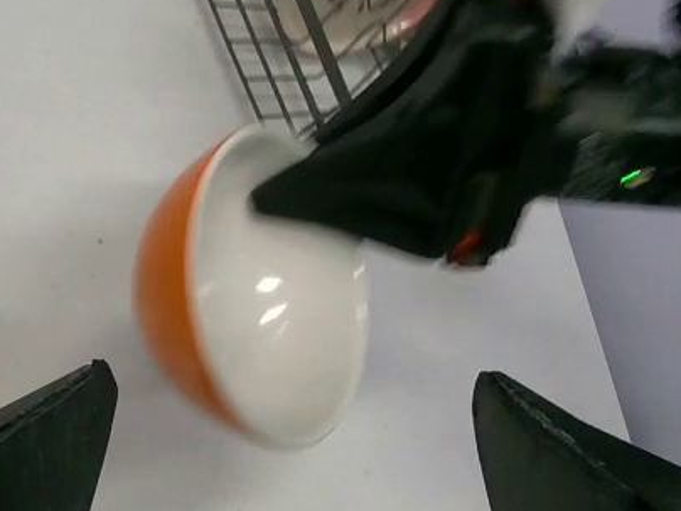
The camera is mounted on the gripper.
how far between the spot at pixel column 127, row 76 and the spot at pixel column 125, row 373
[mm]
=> about 198 millimeters
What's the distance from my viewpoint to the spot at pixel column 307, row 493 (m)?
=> about 0.42 meters
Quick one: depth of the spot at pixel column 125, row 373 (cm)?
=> about 36 centimeters
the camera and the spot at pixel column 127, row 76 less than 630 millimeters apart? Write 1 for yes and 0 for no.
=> 1
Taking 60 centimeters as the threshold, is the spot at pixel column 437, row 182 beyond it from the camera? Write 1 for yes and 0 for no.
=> 0
